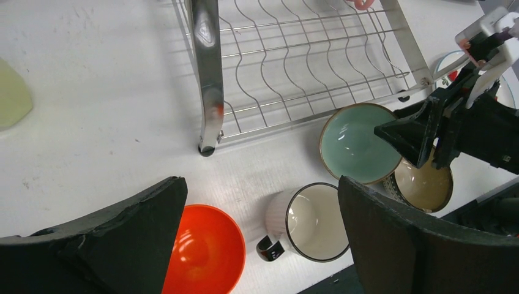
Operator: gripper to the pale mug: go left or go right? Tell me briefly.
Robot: Looks like right.
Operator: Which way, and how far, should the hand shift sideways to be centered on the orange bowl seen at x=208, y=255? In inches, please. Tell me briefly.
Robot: Roughly 2.7 inches left.
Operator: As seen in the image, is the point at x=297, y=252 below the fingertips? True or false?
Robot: True.
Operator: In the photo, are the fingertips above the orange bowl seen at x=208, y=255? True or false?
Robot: True.
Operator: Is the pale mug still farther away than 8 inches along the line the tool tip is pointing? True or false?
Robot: False
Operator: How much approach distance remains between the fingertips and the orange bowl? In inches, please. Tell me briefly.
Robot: Roughly 1.1 inches ahead of the tips.
